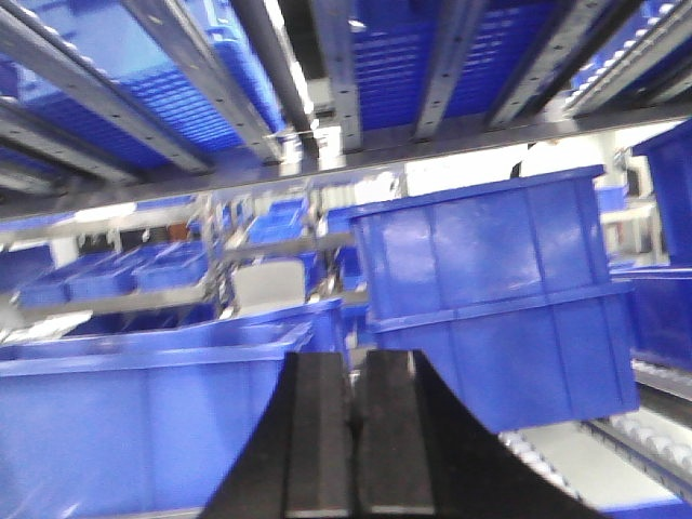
Which has the larger distance to the camera, the spot at pixel column 423, row 301 or the spot at pixel column 331, row 367? Reply in plain English.
Answer: The farther one is the spot at pixel column 423, row 301.
Can you tell how far the spot at pixel column 509, row 480 is from the camera? Reply in plain English.
Answer: Somewhere near 74 millimetres.
Figure out whether the spot at pixel column 464, row 307 or the spot at pixel column 298, row 158 is nearer the camera. Reply in plain English.
Answer: The spot at pixel column 464, row 307.
Give the depth of the spot at pixel column 199, row 342 relative to the camera. Reply in plain English.
Answer: Around 775 millimetres.
So how far away from us is the spot at pixel column 421, row 161 in this picture? Reply in plain English.
Answer: Maybe 843 millimetres.
Could you tell me how far apart the spot at pixel column 298, row 158 and the spot at pixel column 423, row 301 really are? Reply in plain English.
Answer: Close to 308 millimetres.
